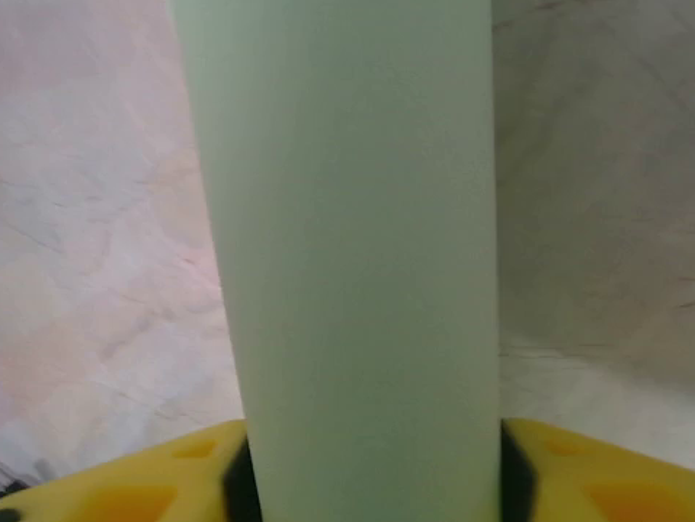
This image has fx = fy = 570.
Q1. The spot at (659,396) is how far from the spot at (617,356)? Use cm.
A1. 1.0 centimetres

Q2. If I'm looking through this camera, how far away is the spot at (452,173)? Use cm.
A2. 6.6 centimetres

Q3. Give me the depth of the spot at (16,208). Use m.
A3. 0.226 metres

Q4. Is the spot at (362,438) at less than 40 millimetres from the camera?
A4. no

